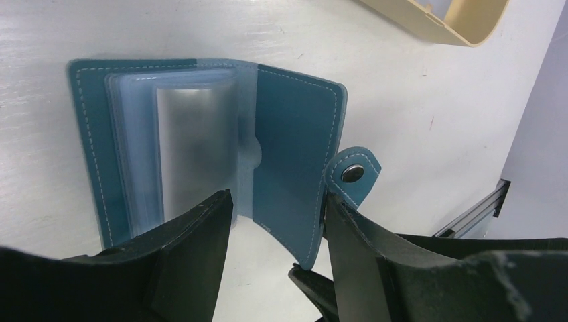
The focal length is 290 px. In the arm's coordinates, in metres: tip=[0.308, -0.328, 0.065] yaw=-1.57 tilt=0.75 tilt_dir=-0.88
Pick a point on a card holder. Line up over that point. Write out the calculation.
Card holder: pixel (197, 127)
Where the gripper would land: (240, 166)
Gap right in the picture ≈ -0.026 m
Gap up in the picture ≈ 0.033 m
Picture right, in the arm's axes = (cos(yaw), sin(yaw)) = (cos(-1.57), sin(-1.57)) = (0.001, -1.000)
Picture up, in the arm's axes = (-sin(yaw), cos(yaw)) = (1.000, 0.001)
Move = gap right × picture right + gap up × picture up = -0.026 × (0.001, -1.000) + 0.033 × (1.000, 0.001) = (0.033, 0.026) m
Goal = tip + move = (0.308, -0.328) + (0.033, 0.026) = (0.341, -0.302) m
Distance to move = √(0.033² + 0.026²) = 0.042 m
Lined up before the move (within 0.02 m)? 0.042 ≥ 0.02, so no
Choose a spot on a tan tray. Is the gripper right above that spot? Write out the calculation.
Tan tray: pixel (466, 26)
Where the gripper would land: (240, 166)
Gap right in the picture ≈ 0.222 m
Gap up in the picture ≈ 0.080 m
Picture right, in the arm's axes = (cos(yaw), sin(yaw)) = (cos(-1.57), sin(-1.57)) = (0.001, -1.000)
Picture up, in the arm's axes = (-sin(yaw), cos(yaw)) = (1.000, 0.001)
Move = gap right × picture right + gap up × picture up = 0.222 × (0.001, -1.000) + 0.080 × (1.000, 0.001) = (0.080, -0.222) m
Goal = tip + move = (0.308, -0.328) + (0.080, -0.222) = (0.388, -0.550) m
Distance to move = √(0.080² + (-0.222)²) = 0.236 m
Lined up (within 0.02 m)? 0.236 ≥ 0.02, so no
